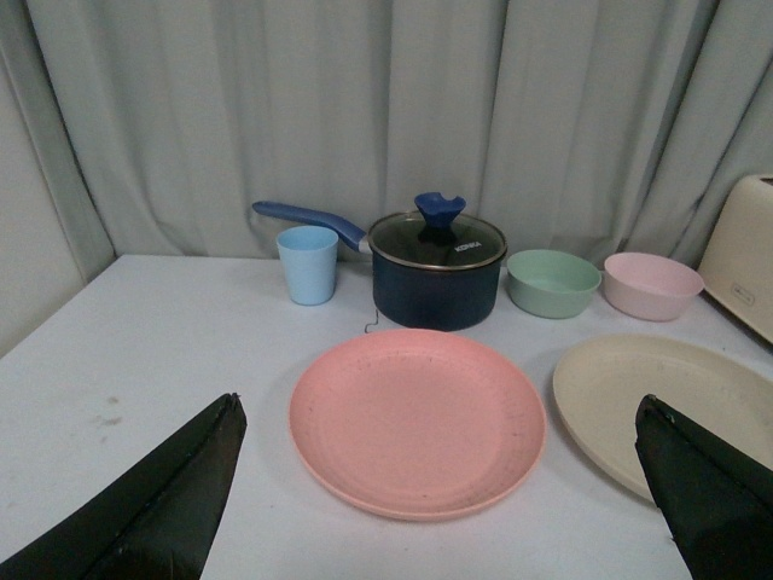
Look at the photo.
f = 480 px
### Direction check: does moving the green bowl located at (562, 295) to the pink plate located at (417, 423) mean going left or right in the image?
left

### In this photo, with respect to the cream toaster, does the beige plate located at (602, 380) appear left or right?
left

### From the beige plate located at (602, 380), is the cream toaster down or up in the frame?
up

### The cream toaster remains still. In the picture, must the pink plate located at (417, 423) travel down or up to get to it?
up

